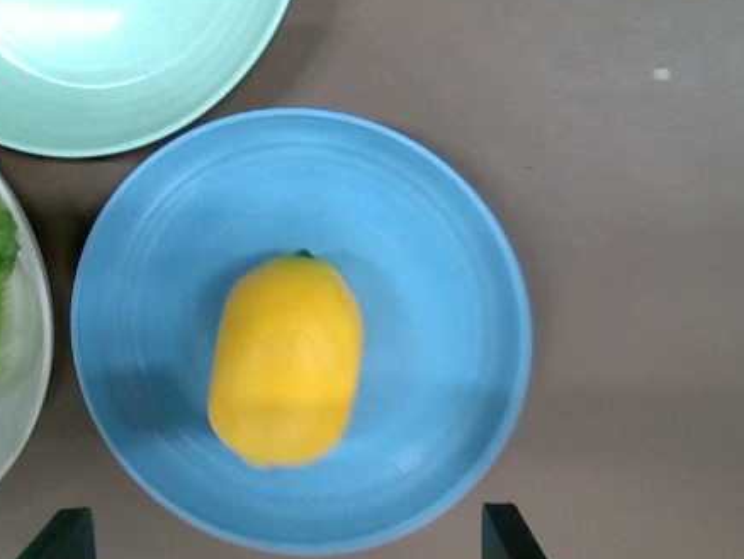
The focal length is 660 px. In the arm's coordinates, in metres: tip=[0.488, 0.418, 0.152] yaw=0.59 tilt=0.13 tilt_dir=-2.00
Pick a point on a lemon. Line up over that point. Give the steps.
Lemon: at (287, 350)
Spot straight below the gripper: (327, 391)
Offset right in the picture ~ -0.014 m
Offset up in the picture ~ 0.017 m
Picture right, in the arm's axes = (cos(yaw), sin(yaw)) = (cos(0.59), sin(0.59)) = (0.831, 0.556)
Picture up, in the arm's axes = (-sin(yaw), cos(yaw)) = (-0.556, 0.831)
Move = offset right * picture right + offset up * picture up = -0.014 * (0.831, 0.556) + 0.017 * (-0.556, 0.831) = (-0.021, 0.006) m
Target = tip + move = (0.488, 0.418) + (-0.021, 0.006) = (0.467, 0.424) m
Length of the move = sqrt((-0.021)**2 + 0.006**2) = 0.022 m
Lined up before moving (within 0.02 m)? 0.022 >= 0.02, so no
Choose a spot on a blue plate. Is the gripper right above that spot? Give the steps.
Blue plate: at (253, 186)
Spot straight below the gripper: (327, 391)
Offset right in the picture ~ -0.036 m
Offset up in the picture ~ 0.076 m
Picture right, in the arm's axes = (cos(yaw), sin(yaw)) = (cos(0.59), sin(0.59)) = (0.831, 0.556)
Picture up, in the arm's axes = (-sin(yaw), cos(yaw)) = (-0.556, 0.831)
Move = offset right * picture right + offset up * picture up = -0.036 * (0.831, 0.556) + 0.076 * (-0.556, 0.831) = (-0.072, 0.043) m
Target = tip + move = (0.488, 0.418) + (-0.072, 0.043) = (0.416, 0.461) m
Length of the move = sqrt((-0.072)**2 + 0.043**2) = 0.084 m
Lined up (within 0.02 m)? 0.084 >= 0.02, so no
